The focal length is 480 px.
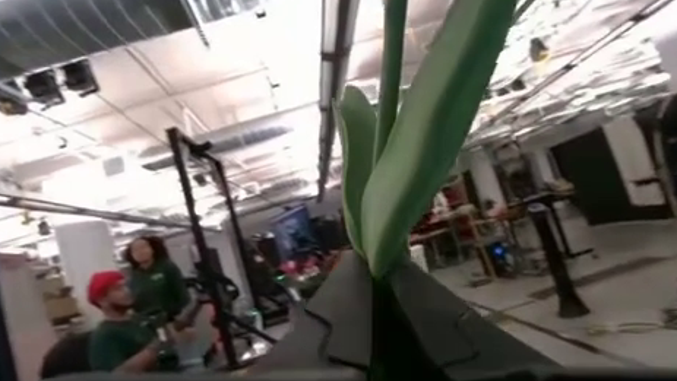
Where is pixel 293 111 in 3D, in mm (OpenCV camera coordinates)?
(-457, -787, 4755)

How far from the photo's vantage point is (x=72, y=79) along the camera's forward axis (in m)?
3.36

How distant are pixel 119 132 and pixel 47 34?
2.28 meters

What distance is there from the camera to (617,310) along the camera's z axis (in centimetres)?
404.2

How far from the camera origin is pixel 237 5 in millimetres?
2491

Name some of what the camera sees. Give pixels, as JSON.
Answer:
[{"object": "tulip", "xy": [413, 154]}]

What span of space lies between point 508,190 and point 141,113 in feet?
12.99

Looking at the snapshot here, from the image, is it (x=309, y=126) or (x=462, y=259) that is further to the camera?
(x=462, y=259)

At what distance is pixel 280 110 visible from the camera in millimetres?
4762

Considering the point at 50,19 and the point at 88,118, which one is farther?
the point at 88,118

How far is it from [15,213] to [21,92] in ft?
4.96

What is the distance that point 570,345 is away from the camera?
360.9cm

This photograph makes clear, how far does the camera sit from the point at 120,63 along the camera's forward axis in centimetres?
353.5

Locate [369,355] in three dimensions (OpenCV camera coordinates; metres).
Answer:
(0.004, 0.022, 0.064)

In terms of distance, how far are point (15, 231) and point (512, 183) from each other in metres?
5.10

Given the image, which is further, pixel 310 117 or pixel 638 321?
pixel 310 117

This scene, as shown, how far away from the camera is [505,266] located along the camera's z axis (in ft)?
18.59

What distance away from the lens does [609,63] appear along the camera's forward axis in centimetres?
494.0
